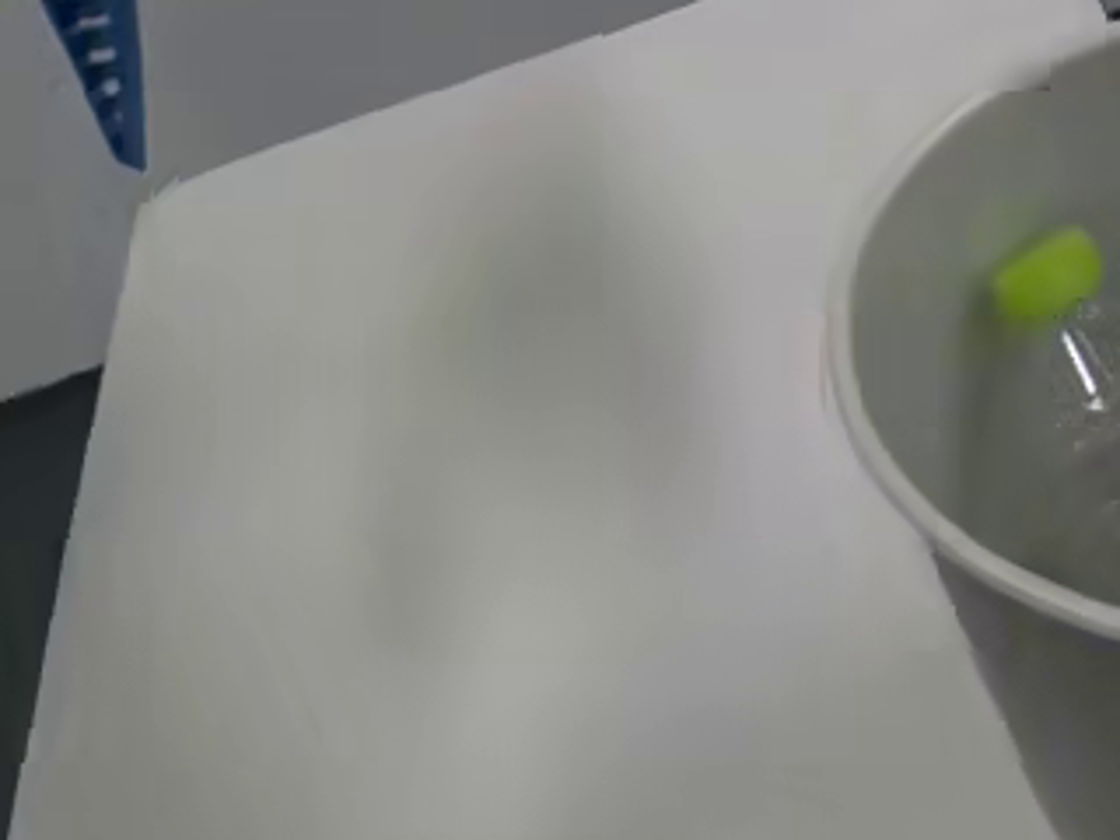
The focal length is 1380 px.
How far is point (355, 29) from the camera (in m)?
1.747
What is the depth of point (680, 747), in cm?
55.4
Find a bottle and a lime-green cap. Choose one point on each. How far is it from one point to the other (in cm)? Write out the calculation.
Bottle: pixel (1086, 442), depth: about 45.5 cm
Lime-green cap: pixel (1065, 271), depth: about 40.3 cm
Difference in the image plane: about 5.0 cm
Depth difference = 45.5 - 40.3 = 5.2 cm
Total distance = sqrt(difference in the image plane^2 + depth difference^2) = sqrt(5.0^2 + 5.2^2) = 7.2 cm
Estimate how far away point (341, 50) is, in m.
1.765
